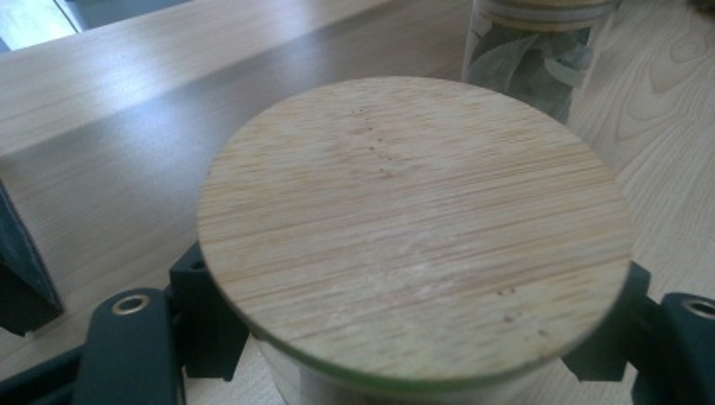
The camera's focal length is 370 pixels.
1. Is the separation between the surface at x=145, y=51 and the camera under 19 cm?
Nope
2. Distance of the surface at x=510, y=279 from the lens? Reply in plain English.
The image puts the surface at x=510, y=279 at a depth of 4.8 cm.
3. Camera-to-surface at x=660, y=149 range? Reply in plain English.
Looking through the camera, the surface at x=660, y=149 is about 20.2 cm away.
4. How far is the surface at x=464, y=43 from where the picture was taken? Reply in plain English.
The surface at x=464, y=43 has a depth from the camera of 31.7 cm.
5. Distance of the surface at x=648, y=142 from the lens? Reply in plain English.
Seen from the camera, the surface at x=648, y=142 lies at a depth of 20.7 cm.
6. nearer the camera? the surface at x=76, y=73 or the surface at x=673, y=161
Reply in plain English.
Of the surface at x=76, y=73 and the surface at x=673, y=161, the one in front from the camera's view is the surface at x=673, y=161.
